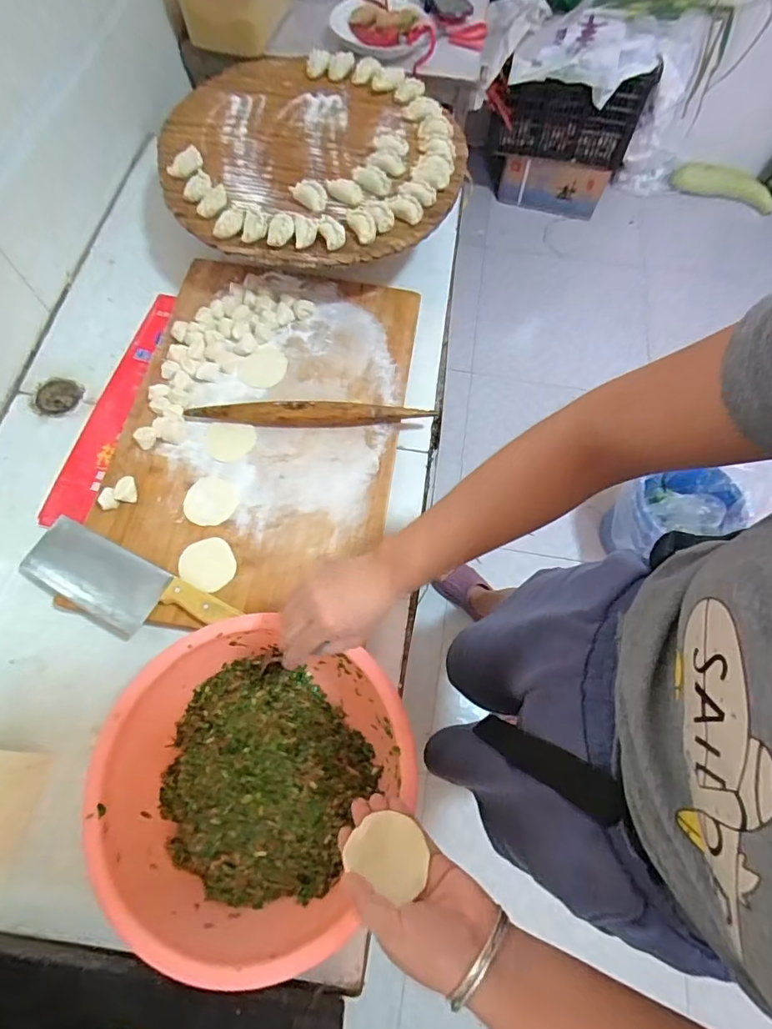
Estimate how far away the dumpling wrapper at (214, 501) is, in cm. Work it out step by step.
Endpoints: (183, 500), (239, 500)
Physical size ~ 7.3 cm
Apparent size = 239 - 183 = 56 px
Focal length ~ 490 px
Distance from the camera = focal length * physical size / apparent size = 490 * 7.3 / 56 = 63.9 cm
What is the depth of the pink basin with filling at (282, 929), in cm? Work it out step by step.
Endpoints: (249, 613), (249, 992)
Physical size ~ 37.7 cm
Apparent size = 992 - 613 = 379 px
Distance from the camera = focal length * physical size / apparent size = 490 * 37.7 / 379 = 48.7 cm
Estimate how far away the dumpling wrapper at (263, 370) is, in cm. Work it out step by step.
Endpoints: (238, 367), (287, 367)
Physical size ~ 7.1 cm
Apparent size = 287 - 238 = 49 px
Distance from the camera = focal length * physical size / apparent size = 490 * 7.1 / 49 = 71.0 cm
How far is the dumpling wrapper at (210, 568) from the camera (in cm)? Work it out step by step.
Endpoints: (177, 565), (237, 565)
Physical size ~ 7.2 cm
Apparent size = 237 - 177 = 60 px
Distance from the camera = focal length * physical size / apparent size = 490 * 7.2 / 60 = 58.8 cm
